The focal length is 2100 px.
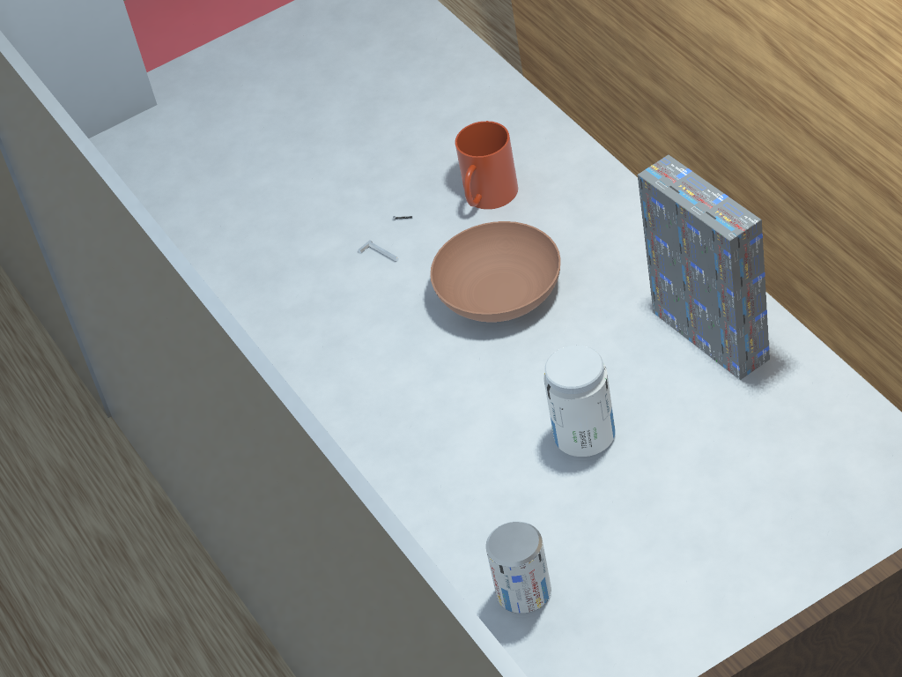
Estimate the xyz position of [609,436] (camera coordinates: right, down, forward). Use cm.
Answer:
(22.1, 13.7, 293.6)

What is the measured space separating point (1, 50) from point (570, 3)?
3.884ft

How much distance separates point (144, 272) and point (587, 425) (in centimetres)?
65.0

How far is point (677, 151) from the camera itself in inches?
147.59

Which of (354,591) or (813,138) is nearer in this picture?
(354,591)

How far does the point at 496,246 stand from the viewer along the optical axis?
3.234 metres

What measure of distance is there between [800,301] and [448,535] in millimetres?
999

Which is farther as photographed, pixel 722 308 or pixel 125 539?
pixel 125 539

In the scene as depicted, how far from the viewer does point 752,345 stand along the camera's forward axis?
2973 mm

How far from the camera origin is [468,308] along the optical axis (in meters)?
3.170

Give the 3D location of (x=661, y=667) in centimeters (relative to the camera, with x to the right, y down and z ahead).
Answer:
(27.0, 42.1, 268.6)

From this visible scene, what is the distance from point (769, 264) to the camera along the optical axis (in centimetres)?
364.3

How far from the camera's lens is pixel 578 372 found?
2.859 m

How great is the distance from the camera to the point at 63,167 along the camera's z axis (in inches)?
121.26

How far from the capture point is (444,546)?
2.875 metres

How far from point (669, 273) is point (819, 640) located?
97.5 cm

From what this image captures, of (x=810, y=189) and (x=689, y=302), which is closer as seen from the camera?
(x=689, y=302)
